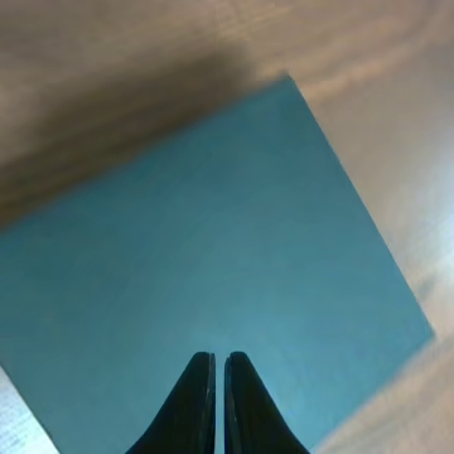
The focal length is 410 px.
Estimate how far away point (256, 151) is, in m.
0.22
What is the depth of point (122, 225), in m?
0.20
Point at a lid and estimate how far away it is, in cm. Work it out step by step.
Pixel: (178, 254)
Edges: (30, 408), (372, 221)
Span in the image = √((372 - 30)² + (408 - 221)²) = 390 px
Real span ≈ 20.6 cm
Distance from the camera = focal length · real span / span in the image = 410 · 20.6 / 390 = 21.7 cm
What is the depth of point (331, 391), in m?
0.23
